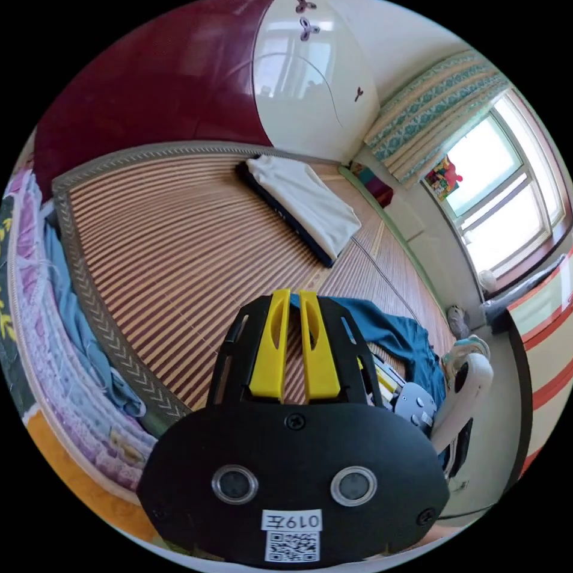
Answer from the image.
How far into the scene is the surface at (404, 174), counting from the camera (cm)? approximately 91.8 cm
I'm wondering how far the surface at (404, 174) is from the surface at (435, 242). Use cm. approximately 63.2 cm
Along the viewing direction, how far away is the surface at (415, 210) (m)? approximately 1.079 m
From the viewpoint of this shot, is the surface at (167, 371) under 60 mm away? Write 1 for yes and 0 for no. 0
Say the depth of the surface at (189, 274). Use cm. approximately 20.8 cm
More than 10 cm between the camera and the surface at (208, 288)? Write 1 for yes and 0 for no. 1
